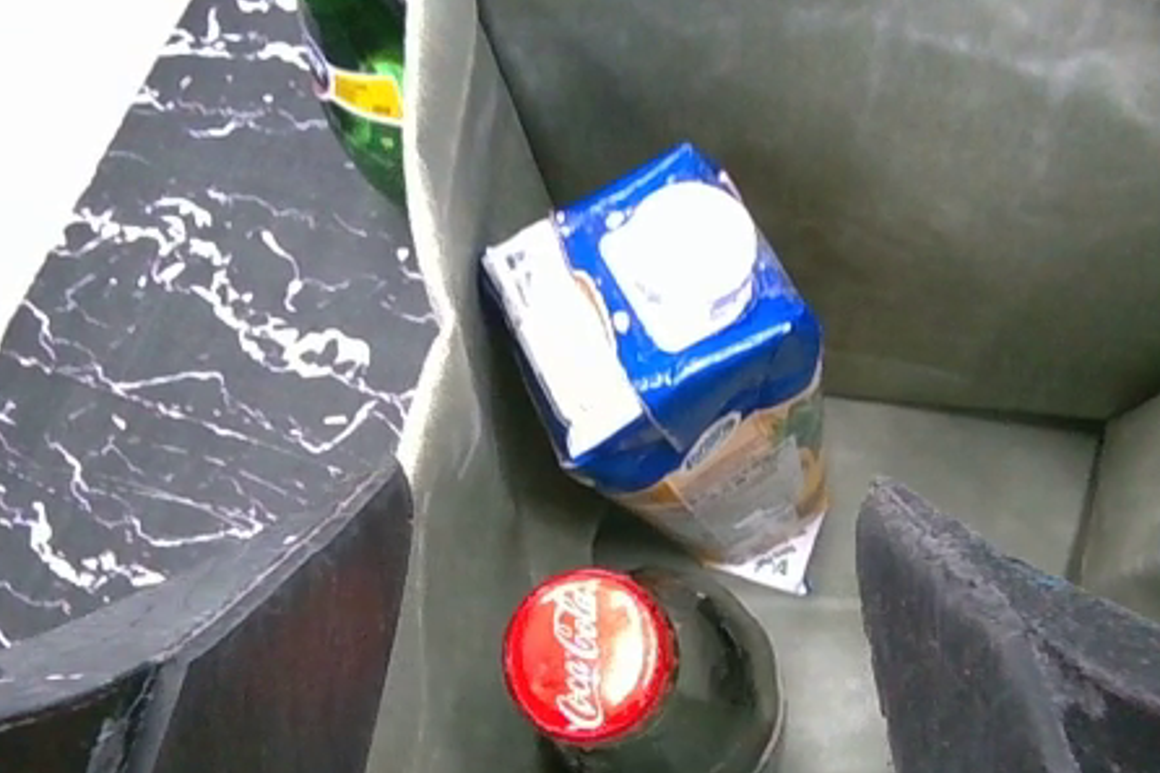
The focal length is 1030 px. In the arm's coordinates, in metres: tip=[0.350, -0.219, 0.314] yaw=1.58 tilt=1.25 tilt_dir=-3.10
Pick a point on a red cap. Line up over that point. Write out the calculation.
Red cap: at (591, 646)
Where the gripper would land: (680, 612)
Gap right in the image ~ -0.007 m
Gap up in the image ~ -0.019 m
Image right, in the arm's axes = (cos(yaw), sin(yaw)) = (cos(1.58), sin(1.58)) = (-0.009, 1.000)
Image up, in the arm's axes = (-sin(yaw), cos(yaw)) = (-1.000, -0.009)
Move = gap right * image right + gap up * image up = -0.007 * (-0.009, 1.000) + (-0.019) * (-1.000, -0.009) = (0.019, -0.007) m
New position = tip + move = (0.350, -0.219) + (0.019, -0.007) = (0.369, -0.226) m
Distance to move = sqrt(0.019**2 + (-0.007)**2) = 0.02025 m
Lined up before moving (within 0.02 m)? 0.02025 >= 0.02, so no
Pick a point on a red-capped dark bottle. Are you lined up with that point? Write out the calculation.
Red-capped dark bottle: at (648, 678)
Where the gripper would land: (680, 612)
Gap right in the image ~ 0.002 m
Gap up in the image ~ -0.023 m
Image right, in the arm's axes = (cos(yaw), sin(yaw)) = (cos(1.58), sin(1.58)) = (-0.009, 1.000)
Image up, in the arm's axes = (-sin(yaw), cos(yaw)) = (-1.000, -0.009)
Move = gap right * image right + gap up * image up = 0.002 * (-0.009, 1.000) + (-0.023) * (-1.000, -0.009) = (0.023, 0.002) m
New position = tip + move = (0.350, -0.219) + (0.023, 0.002) = (0.373, -0.217) m
Distance to move = sqrt(0.023**2 + 0.002**2) = 0.023 m
Lined up (within 0.02 m)? 0.023 >= 0.02, so no
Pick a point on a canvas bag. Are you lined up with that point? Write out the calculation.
Canvas bag: at (1106, 147)
Where the gripper would land: (680, 612)
Gap right in the image ~ 0.107 m
Gap up in the image ~ 0.105 m
Image right, in the arm's axes = (cos(yaw), sin(yaw)) = (cos(1.58), sin(1.58)) = (-0.009, 1.000)
Image up, in the arm's axes = (-sin(yaw), cos(yaw)) = (-1.000, -0.009)
Move = gap right * image right + gap up * image up = 0.107 * (-0.009, 1.000) + 0.105 * (-1.000, -0.009) = (-0.106, 0.106) m
New position = tip + move = (0.350, -0.219) + (-0.106, 0.106) = (0.244, -0.113) m
Distance to move = sqrt((-0.106)**2 + 0.106**2) = 0.150 m
Lined up (within 0.02 m)? 0.150 >= 0.02, so no
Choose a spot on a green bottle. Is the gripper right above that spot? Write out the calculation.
Green bottle: at (355, 16)
Where the gripper would land: (680, 612)
Gap right in the image ~ -0.127 m
Gap up in the image ~ 0.233 m
Image right, in the arm's axes = (cos(yaw), sin(yaw)) = (cos(1.58), sin(1.58)) = (-0.009, 1.000)
Image up, in the arm's axes = (-sin(yaw), cos(yaw)) = (-1.000, -0.009)
Move = gap right * image right + gap up * image up = -0.127 * (-0.009, 1.000) + 0.233 * (-1.000, -0.009) = (-0.232, -0.129) m
New position = tip + move = (0.350, -0.219) + (-0.232, -0.129) = (0.118, -0.348) m
Distance to move = sqrt((-0.232)**2 + (-0.129)**2) = 0.265 m
Lined up (within 0.02 m)? 0.265 >= 0.02, so no
